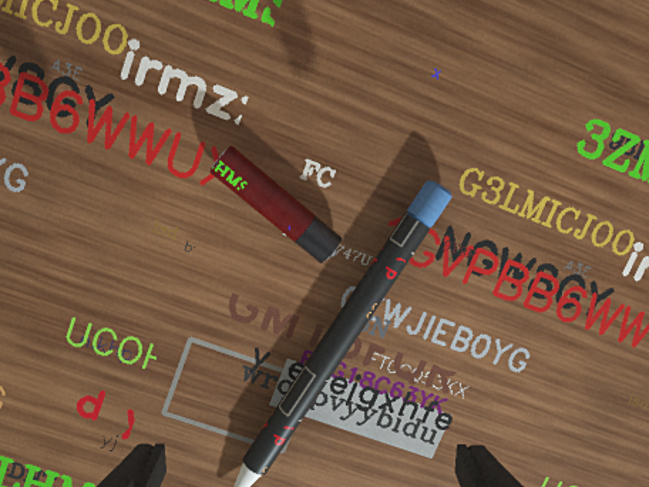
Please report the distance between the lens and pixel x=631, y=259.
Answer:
18.5 cm
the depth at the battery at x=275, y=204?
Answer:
16.2 cm
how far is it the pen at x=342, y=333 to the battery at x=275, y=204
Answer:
4.6 cm
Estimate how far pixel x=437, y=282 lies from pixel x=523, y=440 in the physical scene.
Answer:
6.6 cm
